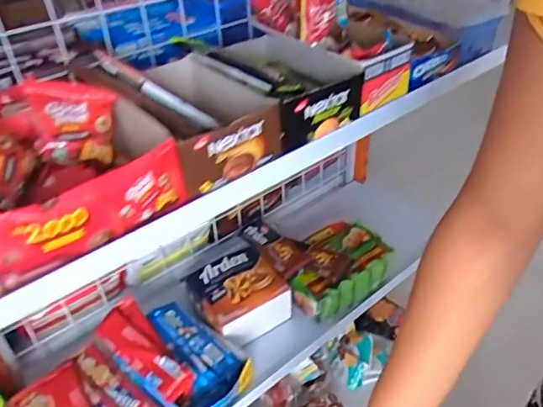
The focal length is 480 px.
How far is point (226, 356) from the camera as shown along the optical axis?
0.763m

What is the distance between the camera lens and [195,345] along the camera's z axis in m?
0.764

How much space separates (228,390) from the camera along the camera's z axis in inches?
28.41

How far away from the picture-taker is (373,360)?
115.1 cm

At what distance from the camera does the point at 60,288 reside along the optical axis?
0.428 m

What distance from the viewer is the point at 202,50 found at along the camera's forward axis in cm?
60.8

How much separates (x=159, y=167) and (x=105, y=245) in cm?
8.6

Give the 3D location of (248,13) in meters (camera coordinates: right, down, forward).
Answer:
(-0.037, -0.304, 0.766)

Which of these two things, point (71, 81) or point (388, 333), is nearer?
point (71, 81)

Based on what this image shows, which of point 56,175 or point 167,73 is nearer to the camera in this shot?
point 56,175

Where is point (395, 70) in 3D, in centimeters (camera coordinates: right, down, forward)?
(16.0, -17.2, 61.6)

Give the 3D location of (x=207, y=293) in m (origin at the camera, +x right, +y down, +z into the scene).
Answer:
(-0.111, 0.154, 0.822)

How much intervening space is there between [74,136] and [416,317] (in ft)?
1.270

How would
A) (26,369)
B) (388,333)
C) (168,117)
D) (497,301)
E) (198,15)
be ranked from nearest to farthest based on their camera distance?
1. (497,301)
2. (168,117)
3. (198,15)
4. (26,369)
5. (388,333)

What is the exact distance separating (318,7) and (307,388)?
816mm

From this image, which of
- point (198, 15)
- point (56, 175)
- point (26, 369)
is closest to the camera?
point (56, 175)

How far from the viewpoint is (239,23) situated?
0.778m

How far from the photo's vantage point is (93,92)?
0.517 meters

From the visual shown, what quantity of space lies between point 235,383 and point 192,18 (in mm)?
556

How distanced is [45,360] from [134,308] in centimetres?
19.4

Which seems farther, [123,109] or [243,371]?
[243,371]

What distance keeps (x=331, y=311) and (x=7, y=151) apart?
0.586 meters

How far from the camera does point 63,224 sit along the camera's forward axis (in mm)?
397
